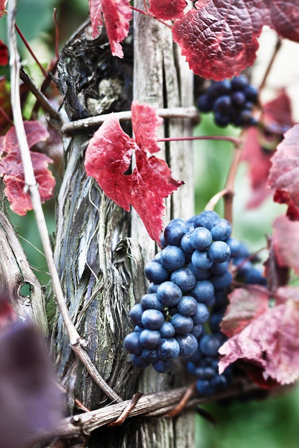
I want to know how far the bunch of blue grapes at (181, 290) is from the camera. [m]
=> 0.486 metres
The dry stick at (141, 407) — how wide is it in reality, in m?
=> 0.014 metres
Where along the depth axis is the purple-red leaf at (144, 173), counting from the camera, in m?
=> 0.493 metres
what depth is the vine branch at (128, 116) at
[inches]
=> 20.8 inches
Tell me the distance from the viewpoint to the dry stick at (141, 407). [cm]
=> 49.2 centimetres
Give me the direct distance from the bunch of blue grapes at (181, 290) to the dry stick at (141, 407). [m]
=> 0.109 metres
